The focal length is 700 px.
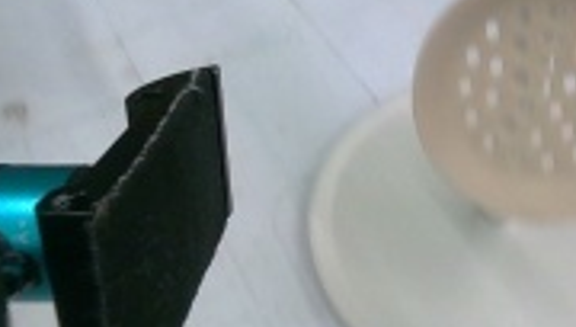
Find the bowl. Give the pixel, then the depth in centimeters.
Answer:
(548, 91), 26.0 centimeters

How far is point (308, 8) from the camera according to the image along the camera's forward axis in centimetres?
51.8

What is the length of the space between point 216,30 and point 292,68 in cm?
7.2

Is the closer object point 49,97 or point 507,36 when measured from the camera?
point 507,36

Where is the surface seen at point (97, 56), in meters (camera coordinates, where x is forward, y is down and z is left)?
(0.504, -0.076, 0.130)

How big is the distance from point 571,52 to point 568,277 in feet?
0.460

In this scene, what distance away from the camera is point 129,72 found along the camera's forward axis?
491 millimetres

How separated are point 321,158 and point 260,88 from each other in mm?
75

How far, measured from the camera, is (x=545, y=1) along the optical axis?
243 mm

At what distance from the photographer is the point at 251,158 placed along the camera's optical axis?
431mm

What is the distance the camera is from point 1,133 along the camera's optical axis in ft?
1.530

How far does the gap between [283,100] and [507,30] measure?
22.2 centimetres

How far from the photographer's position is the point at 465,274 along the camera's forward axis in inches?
13.87

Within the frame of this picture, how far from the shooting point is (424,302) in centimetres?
34.5

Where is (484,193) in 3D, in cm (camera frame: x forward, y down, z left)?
(27.3, 1.2, -7.9)

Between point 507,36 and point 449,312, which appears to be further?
point 449,312

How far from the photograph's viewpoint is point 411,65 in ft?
1.535

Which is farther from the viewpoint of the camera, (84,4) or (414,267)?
(84,4)
